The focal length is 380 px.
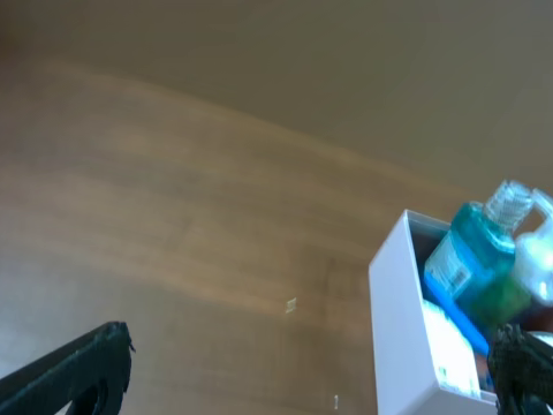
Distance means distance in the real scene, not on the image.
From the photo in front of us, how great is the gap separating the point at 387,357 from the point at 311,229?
186mm

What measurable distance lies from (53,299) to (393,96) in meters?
0.529

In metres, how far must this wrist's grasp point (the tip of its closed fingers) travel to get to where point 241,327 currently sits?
0.259

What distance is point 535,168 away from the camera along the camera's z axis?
633mm

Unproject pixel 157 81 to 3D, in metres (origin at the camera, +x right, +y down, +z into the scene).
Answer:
(-0.197, -0.210, 0.642)

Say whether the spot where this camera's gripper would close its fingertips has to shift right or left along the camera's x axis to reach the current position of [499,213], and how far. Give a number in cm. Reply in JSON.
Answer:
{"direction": "right", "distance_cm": 18.9}

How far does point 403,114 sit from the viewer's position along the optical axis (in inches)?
24.03

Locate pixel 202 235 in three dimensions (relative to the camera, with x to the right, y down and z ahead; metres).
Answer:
(-0.079, 0.030, 0.412)

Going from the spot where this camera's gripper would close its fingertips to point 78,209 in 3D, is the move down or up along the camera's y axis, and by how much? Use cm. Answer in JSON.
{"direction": "up", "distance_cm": 3.2}

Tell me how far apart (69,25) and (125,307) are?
0.499 metres

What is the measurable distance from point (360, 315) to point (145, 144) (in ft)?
1.135

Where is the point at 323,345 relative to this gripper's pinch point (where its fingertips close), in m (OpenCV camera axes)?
(0.036, 0.095, 0.252)

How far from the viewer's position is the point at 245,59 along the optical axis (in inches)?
23.51

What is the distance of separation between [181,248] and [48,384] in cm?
32.4

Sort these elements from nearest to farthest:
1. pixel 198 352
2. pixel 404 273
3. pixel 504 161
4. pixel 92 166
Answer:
pixel 198 352, pixel 404 273, pixel 92 166, pixel 504 161

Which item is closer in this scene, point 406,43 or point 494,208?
point 494,208

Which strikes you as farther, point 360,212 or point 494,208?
point 360,212

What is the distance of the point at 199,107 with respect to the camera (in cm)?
62.6

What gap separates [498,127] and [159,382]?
618 mm

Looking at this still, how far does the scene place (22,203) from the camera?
381 millimetres

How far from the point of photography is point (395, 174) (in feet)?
2.123

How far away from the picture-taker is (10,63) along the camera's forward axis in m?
0.566

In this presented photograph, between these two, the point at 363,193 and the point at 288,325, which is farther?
the point at 363,193

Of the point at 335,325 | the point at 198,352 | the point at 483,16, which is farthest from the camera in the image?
the point at 483,16

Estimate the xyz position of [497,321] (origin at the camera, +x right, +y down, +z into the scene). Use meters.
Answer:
(0.221, 0.114, 0.354)

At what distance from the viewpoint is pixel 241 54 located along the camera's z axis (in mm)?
593

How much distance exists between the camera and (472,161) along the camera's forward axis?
0.644m
